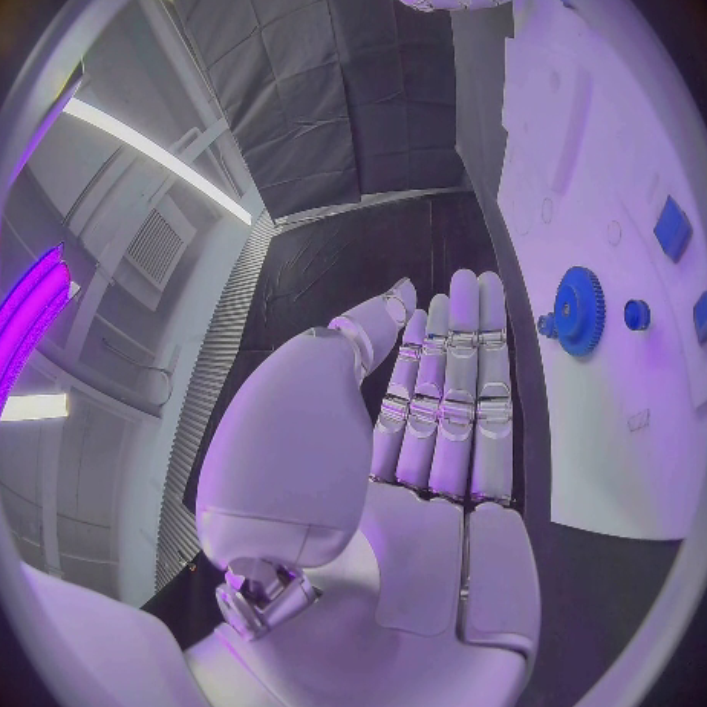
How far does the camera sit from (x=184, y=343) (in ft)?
4.136

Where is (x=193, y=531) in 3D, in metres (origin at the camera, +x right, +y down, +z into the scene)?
(-0.776, 0.683, 0.679)

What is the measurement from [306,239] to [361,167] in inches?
19.29

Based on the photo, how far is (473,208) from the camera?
0.834 m

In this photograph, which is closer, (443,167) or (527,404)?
(527,404)

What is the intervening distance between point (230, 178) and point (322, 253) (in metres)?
2.026

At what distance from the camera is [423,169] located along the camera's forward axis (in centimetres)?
95.7

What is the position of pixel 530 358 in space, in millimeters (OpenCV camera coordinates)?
(221, 4, 204)

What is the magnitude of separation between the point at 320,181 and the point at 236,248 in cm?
98.7

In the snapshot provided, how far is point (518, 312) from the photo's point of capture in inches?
9.12

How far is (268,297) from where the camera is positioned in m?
1.131

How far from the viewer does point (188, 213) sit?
1.594m

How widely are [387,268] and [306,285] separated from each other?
426 millimetres

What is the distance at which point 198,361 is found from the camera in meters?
1.134

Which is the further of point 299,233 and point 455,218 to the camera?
point 299,233

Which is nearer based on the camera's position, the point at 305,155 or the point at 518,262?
the point at 518,262

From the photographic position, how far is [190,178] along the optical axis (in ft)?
3.218
